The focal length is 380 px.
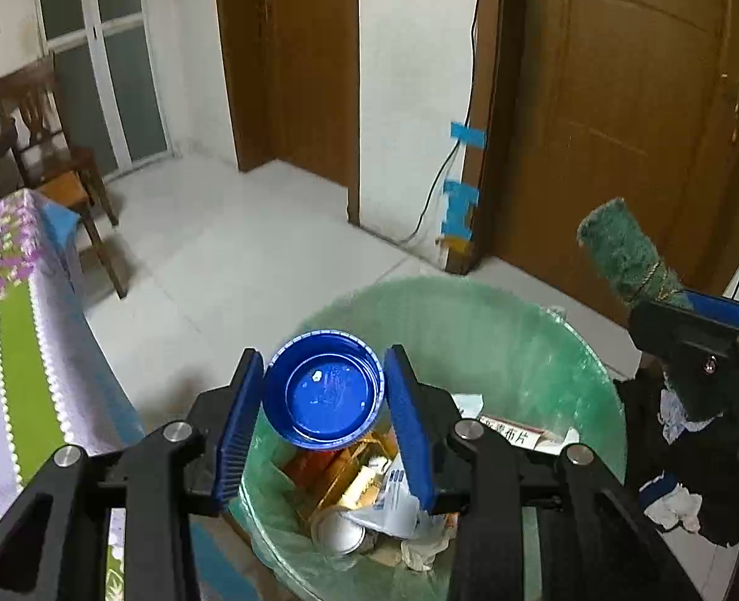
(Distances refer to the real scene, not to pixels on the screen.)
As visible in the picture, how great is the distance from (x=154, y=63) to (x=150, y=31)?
214 mm

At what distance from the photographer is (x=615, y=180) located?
98.0 cm

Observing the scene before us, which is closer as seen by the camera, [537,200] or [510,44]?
[510,44]

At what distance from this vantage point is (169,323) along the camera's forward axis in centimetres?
116.9

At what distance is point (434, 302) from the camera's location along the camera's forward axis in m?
0.295

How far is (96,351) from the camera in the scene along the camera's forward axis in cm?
29.2

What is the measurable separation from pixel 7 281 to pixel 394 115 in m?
1.191

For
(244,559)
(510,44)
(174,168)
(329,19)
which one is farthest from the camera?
(174,168)

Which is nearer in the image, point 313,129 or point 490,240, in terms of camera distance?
point 490,240

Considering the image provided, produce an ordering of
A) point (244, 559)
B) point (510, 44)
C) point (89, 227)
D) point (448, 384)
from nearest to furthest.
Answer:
point (448, 384), point (244, 559), point (510, 44), point (89, 227)

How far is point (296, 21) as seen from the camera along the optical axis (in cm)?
138.7

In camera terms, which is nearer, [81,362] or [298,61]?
[81,362]

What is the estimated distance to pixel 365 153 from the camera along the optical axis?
4.407 feet

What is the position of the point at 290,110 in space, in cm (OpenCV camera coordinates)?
(-39.6, -99.1, 177.4)

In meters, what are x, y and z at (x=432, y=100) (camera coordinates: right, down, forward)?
(0.208, -0.608, 1.044)

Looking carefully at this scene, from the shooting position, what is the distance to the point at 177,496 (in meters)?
0.057

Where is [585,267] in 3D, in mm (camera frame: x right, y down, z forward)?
(789, -103, 1215)

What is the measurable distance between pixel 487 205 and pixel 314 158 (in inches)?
40.26

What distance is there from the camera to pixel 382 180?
1366 mm

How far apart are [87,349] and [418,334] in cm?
28.3

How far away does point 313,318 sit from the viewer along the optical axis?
0.256 m

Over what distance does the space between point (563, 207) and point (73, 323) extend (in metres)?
1.335

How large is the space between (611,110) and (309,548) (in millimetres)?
1244
